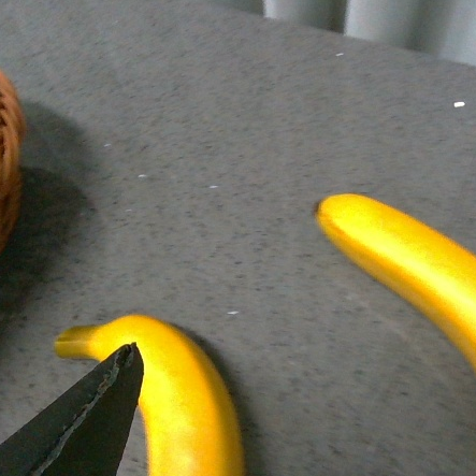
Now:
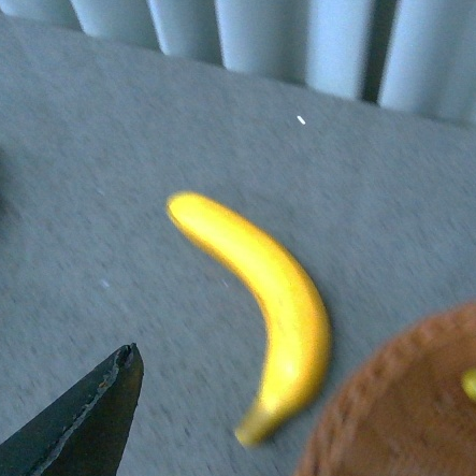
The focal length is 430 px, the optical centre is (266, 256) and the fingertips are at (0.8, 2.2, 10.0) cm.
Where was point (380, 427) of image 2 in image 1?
out of view
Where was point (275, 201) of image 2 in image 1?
[445, 205]
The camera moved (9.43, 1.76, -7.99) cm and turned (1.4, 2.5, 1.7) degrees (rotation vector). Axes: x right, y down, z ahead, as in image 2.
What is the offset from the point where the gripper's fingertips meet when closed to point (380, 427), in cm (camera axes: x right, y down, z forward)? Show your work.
Match in image 1: out of view, so can't triangulate
Estimated depth ≈ 22.9 cm
Right of the camera = (x - centre x) · depth / focal length = (380 - 266) · 22.9 / 430 = 6.1 cm
Down from the camera = (y - centre y) · depth / focal length = (427 - 256) · 22.9 / 430 = 9.1 cm
Offset = (right, down, depth) - fingertips = (6.1, 9.1, 22.9) - (0.8, 2.2, 10.0) = (5.3, 6.9, 12.9) cm
Between the fingers? no
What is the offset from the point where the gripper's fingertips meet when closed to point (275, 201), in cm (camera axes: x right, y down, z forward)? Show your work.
Match in image 1: (445, 205)
Lens distortion: small
Corrected for the turn = (445, 205) rotated by (-1.4, -2.5, -1.7) degrees = (422, 211)
Shift in x = 422 - 275 = 147 px
Pixels from centre = 422 - 266 = 156 px
Depth = (focal length · move right - pixels from centre · move ahead) / shift = (430 · 9.43 - 156 · (-7.99)) / 147 = (4054.9 - (-1246.44)) / 147 = 5301.34 / 147 = 36.1 cm
Right of the camera = (x - centre x) · depth / focal length = (275 - 266) · 36.1 / 430 = 0.8 cm
Down from the camera = (y - centre y) · depth / focal length = (201 - 256) · 36.1 / 430 = -4.6 cm
Offset = (right, down, depth) - fingertips = (0.8, -4.6, 36.1) - (0.8, 2.2, 10.0) = (0.0, -6.8, 26.1) cm
Between the fingers? no
